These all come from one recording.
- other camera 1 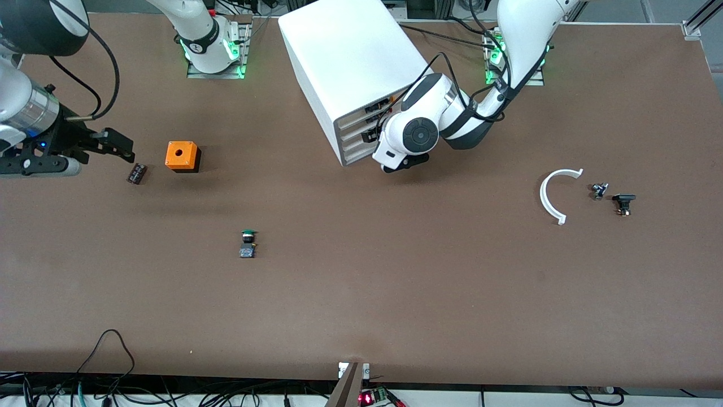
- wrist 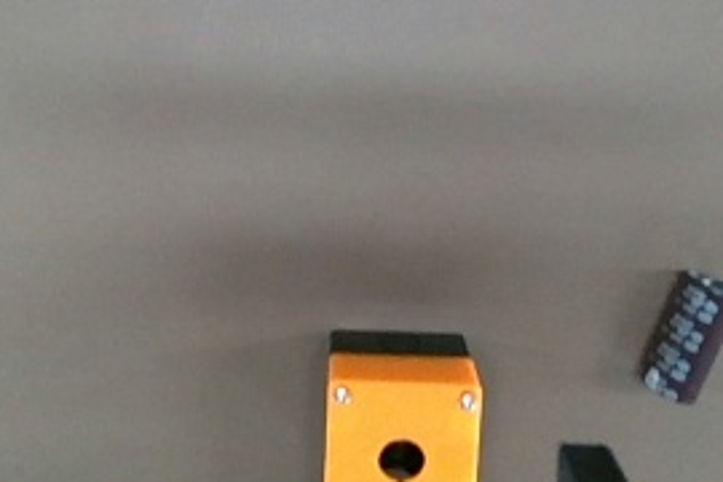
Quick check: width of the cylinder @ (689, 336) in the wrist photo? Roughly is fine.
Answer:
~32 mm
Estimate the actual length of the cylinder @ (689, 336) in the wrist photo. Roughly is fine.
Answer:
~67 mm
